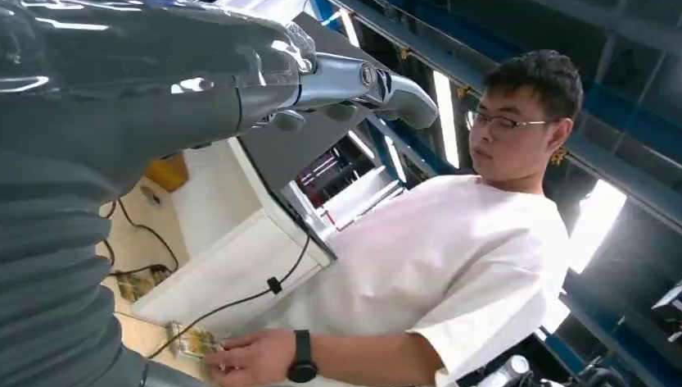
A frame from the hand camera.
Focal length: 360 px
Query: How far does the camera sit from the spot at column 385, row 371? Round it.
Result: 50 cm
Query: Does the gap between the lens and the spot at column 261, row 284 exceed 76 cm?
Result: No
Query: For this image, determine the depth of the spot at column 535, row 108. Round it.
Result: 59 cm
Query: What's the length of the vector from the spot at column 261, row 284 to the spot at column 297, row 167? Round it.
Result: 22 cm
